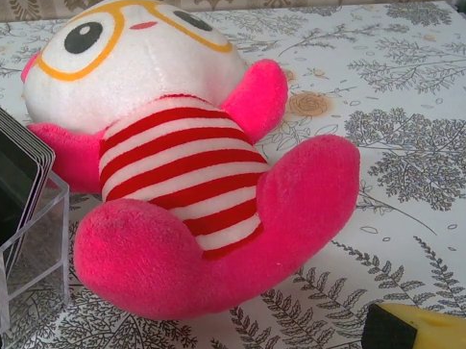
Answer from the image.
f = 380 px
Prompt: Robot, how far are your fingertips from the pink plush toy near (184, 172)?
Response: about 2.7 in

